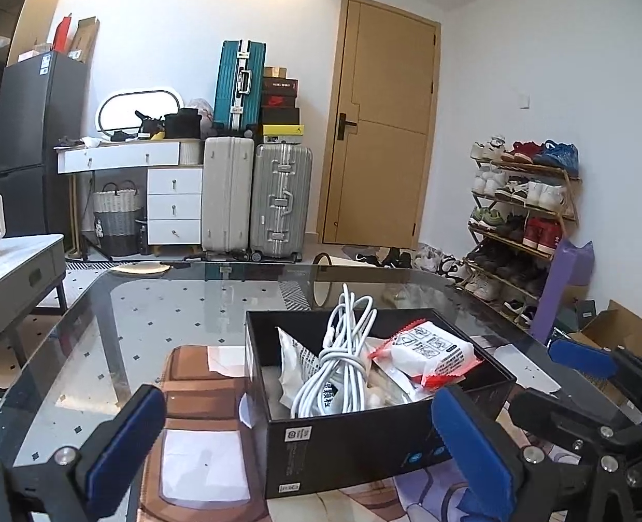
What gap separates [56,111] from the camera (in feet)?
4.490

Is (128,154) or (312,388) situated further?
(128,154)

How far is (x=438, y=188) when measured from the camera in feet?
8.292

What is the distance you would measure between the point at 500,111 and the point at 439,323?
7.117ft

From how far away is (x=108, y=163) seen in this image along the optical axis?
1.549m

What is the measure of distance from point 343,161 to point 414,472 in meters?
2.423

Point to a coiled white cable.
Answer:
[339,369]

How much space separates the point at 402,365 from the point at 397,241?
263.9 centimetres

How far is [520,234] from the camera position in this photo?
1.475 metres

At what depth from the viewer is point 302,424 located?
145 mm

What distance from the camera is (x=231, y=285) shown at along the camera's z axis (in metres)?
0.492

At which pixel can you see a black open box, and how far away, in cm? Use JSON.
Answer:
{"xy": [354, 442], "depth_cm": 15.9}

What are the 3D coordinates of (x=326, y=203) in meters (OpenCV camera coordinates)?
(0.043, -0.457, 2.505)

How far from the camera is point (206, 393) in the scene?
23.8cm

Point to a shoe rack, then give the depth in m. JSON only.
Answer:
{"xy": [525, 219], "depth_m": 1.528}

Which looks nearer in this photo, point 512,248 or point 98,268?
point 98,268

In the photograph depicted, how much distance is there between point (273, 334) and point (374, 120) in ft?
8.120

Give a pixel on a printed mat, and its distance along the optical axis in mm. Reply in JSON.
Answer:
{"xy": [209, 468], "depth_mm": 167}

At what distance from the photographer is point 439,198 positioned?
8.220 feet

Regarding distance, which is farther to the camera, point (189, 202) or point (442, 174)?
point (442, 174)

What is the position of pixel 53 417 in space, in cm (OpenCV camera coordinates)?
(-21.8, 12.2, 16.7)
